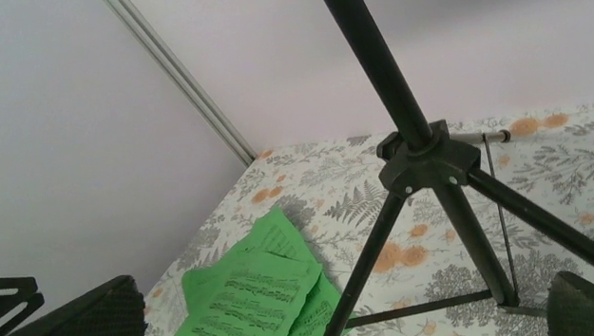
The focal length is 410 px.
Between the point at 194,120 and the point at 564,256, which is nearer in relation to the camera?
the point at 564,256

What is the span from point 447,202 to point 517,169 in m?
0.27

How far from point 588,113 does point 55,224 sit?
0.85 metres

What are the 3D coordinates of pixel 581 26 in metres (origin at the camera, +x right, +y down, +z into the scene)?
(0.330, -0.165, 0.433)

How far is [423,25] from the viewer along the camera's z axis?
53.8cm

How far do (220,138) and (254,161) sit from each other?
0.320 ft

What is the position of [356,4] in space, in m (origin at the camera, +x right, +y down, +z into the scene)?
(0.032, -0.087, 0.212)

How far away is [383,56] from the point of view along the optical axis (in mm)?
227

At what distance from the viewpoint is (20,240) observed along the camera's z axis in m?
0.71

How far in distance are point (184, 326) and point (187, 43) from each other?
526 millimetres

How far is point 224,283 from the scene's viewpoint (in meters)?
0.66

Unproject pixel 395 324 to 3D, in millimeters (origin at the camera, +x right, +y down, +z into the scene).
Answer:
(107, 167, 432)

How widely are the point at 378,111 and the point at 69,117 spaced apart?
0.55 metres

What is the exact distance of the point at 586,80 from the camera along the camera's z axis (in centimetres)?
47.3

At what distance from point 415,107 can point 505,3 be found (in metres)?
0.32

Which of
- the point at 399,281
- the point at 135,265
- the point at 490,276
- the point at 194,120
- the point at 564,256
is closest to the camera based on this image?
the point at 490,276

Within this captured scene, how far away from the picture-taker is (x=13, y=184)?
71.1 centimetres

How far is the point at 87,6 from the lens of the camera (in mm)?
798

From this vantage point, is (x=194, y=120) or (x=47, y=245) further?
(x=194, y=120)

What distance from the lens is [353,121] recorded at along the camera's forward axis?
757 millimetres

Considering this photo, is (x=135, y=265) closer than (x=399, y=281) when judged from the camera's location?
No

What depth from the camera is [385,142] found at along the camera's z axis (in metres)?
0.29

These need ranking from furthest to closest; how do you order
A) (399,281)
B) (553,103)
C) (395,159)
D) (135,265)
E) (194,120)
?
1. (194,120)
2. (135,265)
3. (553,103)
4. (399,281)
5. (395,159)
